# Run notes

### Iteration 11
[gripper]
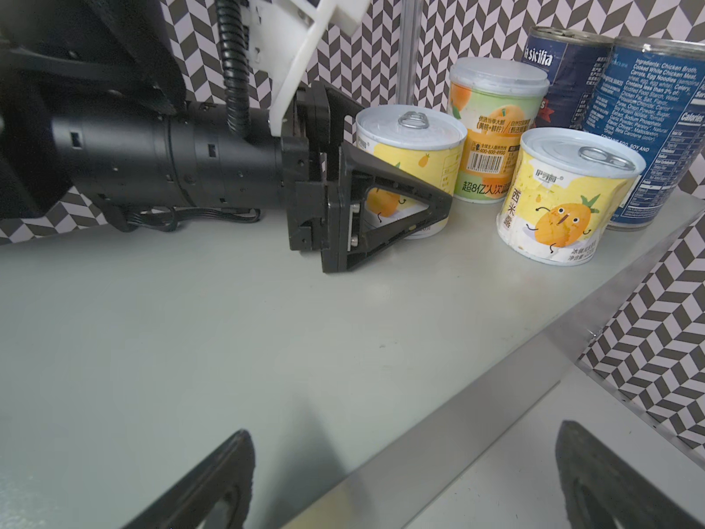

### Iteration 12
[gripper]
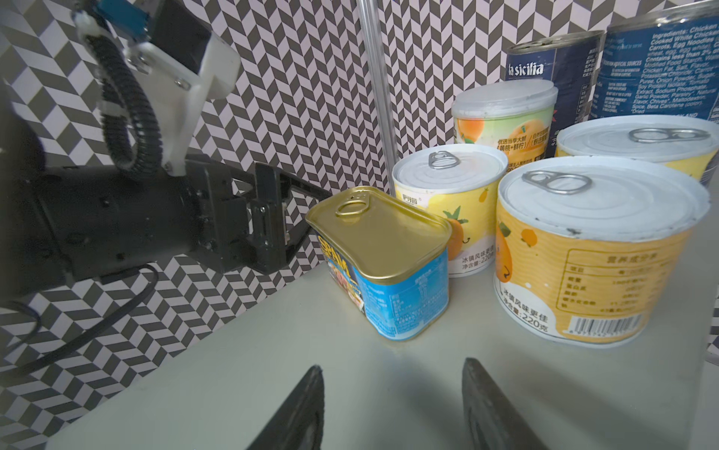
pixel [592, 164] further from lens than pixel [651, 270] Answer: Yes
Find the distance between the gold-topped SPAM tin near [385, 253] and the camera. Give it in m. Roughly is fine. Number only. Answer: 0.13
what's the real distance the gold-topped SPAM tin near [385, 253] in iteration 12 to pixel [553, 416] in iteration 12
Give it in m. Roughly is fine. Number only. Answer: 0.10
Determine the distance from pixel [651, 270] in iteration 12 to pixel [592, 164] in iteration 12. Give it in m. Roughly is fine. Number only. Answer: 0.07
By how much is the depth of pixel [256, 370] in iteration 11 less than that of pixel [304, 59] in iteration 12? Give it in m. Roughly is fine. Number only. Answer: 0.40
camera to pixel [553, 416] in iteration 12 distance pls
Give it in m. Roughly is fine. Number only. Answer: 0.10
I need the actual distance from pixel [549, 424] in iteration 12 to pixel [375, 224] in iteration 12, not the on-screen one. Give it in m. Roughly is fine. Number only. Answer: 0.12
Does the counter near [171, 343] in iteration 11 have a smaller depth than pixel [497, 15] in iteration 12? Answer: Yes
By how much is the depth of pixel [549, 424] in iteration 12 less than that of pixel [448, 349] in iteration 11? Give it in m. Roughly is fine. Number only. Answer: 0.04
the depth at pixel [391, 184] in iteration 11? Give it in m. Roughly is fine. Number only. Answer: 0.17
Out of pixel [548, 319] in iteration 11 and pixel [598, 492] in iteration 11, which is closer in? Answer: pixel [598, 492] in iteration 11
